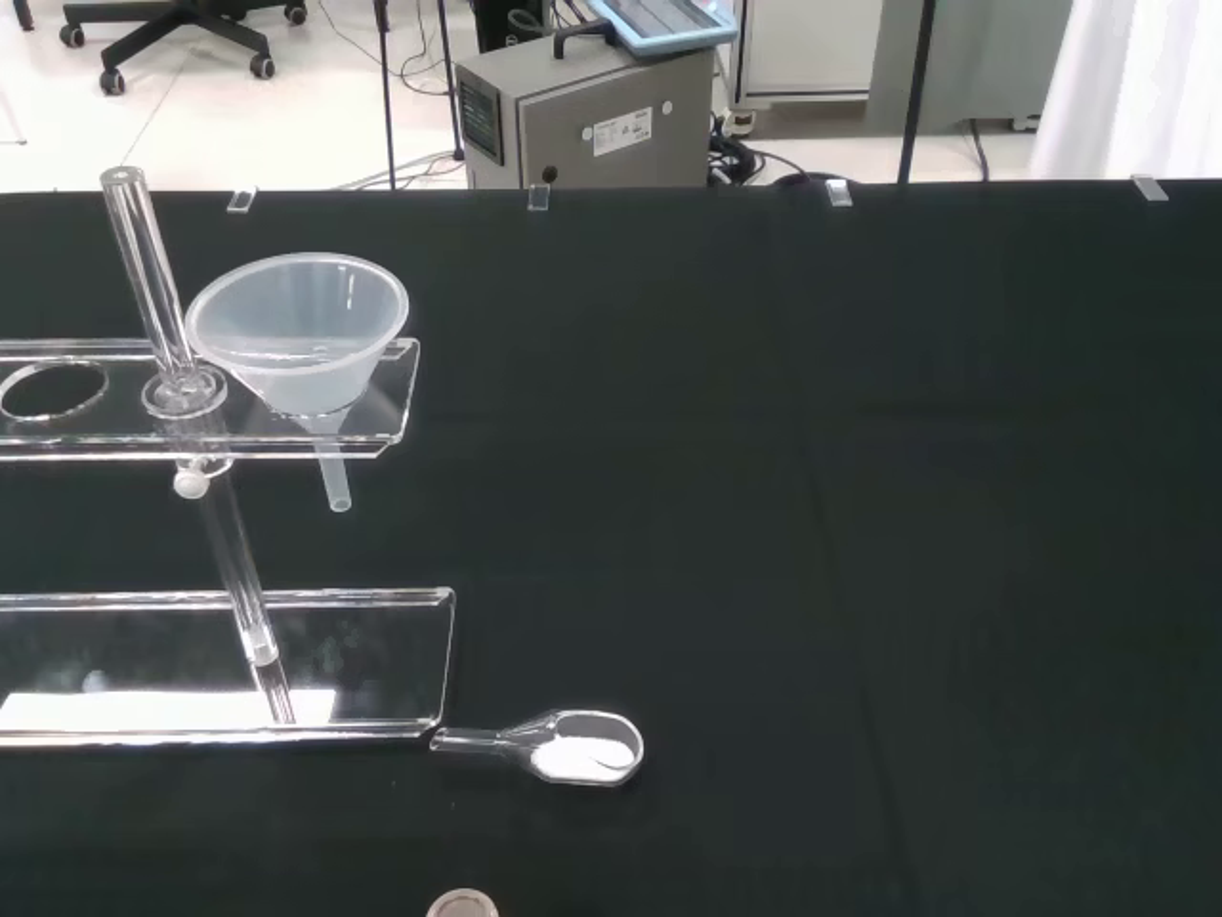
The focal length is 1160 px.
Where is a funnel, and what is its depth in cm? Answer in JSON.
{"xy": [298, 335], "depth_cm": 51.7}
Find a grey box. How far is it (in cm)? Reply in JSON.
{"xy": [573, 113], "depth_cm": 177.4}
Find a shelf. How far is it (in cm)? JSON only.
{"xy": [105, 423], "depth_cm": 49.9}
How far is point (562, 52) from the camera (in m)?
1.827
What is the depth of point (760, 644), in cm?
64.9
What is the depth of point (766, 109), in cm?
252.5
